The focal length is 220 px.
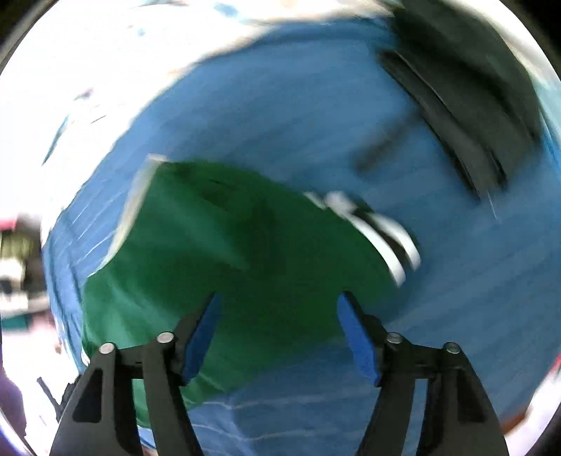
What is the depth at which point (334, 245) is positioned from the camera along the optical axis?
0.638 feet

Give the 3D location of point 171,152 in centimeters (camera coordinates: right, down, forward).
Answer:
(-15.7, -13.1, 28.6)

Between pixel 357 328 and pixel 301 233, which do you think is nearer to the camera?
pixel 357 328

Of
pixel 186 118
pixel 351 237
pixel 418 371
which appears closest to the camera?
pixel 418 371

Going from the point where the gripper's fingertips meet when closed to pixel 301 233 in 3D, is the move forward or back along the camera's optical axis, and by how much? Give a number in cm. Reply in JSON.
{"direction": "forward", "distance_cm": 7.3}

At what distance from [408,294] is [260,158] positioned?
22.1 cm

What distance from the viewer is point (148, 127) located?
0.307 meters

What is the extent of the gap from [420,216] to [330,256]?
10.7 cm

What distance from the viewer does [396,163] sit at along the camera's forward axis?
0.640 feet

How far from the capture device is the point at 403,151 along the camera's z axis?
19.2 centimetres

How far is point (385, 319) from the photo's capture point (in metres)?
0.194

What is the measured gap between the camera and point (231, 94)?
255mm

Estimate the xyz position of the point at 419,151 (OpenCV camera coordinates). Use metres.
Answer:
(0.156, -0.095, 0.185)

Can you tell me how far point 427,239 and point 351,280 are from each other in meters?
0.094

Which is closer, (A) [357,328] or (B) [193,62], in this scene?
(A) [357,328]

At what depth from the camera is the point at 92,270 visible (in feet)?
1.229

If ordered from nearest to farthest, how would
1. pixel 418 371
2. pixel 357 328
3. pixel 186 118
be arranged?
1. pixel 418 371
2. pixel 357 328
3. pixel 186 118

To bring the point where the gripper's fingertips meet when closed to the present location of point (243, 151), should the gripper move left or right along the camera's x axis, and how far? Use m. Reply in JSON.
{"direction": "left", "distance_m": 0.041}

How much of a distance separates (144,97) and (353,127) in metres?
0.419

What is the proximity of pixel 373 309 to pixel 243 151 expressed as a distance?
230 mm

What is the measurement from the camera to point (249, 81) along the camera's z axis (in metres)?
0.247

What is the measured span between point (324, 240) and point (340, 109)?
6.05 inches

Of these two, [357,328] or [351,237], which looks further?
[351,237]

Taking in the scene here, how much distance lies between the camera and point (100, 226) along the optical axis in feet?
1.173

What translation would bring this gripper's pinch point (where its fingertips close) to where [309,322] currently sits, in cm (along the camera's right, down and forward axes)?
(3.1, 4.3, 6.5)

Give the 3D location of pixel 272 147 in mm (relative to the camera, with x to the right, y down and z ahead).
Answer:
(-4, -106, 237)

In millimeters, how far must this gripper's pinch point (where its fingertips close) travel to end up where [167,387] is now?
87
